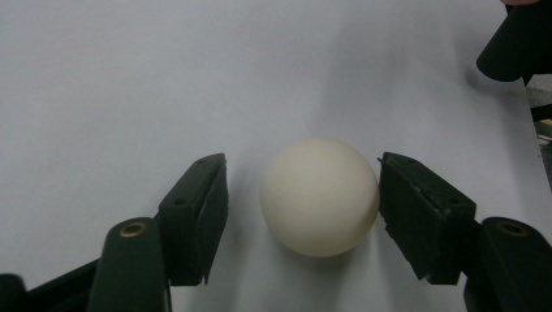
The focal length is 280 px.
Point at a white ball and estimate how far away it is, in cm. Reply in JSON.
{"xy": [319, 187], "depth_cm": 8.2}
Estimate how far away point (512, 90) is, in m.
0.180
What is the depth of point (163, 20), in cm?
17.8
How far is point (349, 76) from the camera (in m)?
0.168
